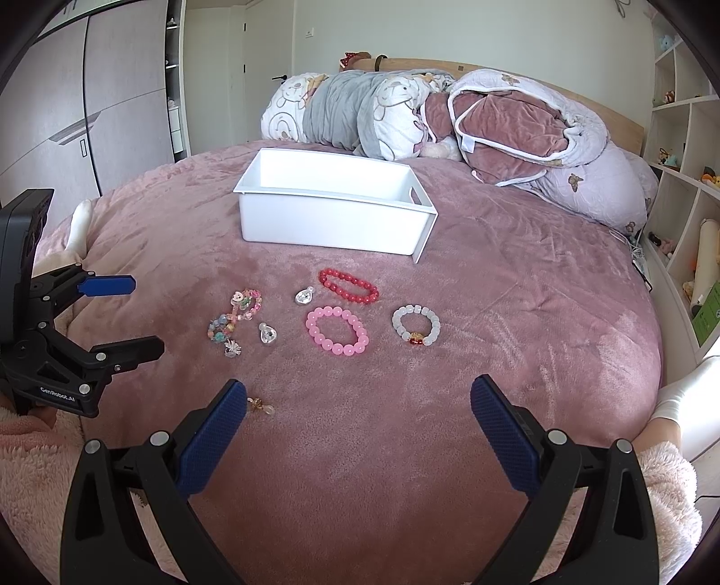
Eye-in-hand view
Q1. Pick the farther one: the surface at column 287, row 446 or the white open box at pixel column 333, row 221. Reply in plain English.
A1. The white open box at pixel column 333, row 221 lies farther out.

Q2. From the camera, how far is the small silver brooch at pixel column 233, row 348? Reply in plain English.
A2. Its depth is about 27.9 cm.

Q3. Estimate the camera's range to the small earring at pixel column 261, row 405. Reply in plain English.
A3. I'd estimate 23.4 cm.

Q4. Does the surface at column 547, row 344 or the surface at column 368, row 505 sit farther from the camera? Reply in plain English.
A4. I think the surface at column 547, row 344.

Q5. what depth is the surface at column 560, row 223 at
Reply in plain English.
A5. Around 64.6 cm.

Q6. How far away does the surface at column 272, row 193 sit from the point where this was shot? Reply in plain English.
A6. The surface at column 272, row 193 sits about 33.5 cm away.

Q7. depth of the surface at column 234, row 247
Reply in plain English.
A7. The camera is 38.0 cm from the surface at column 234, row 247.

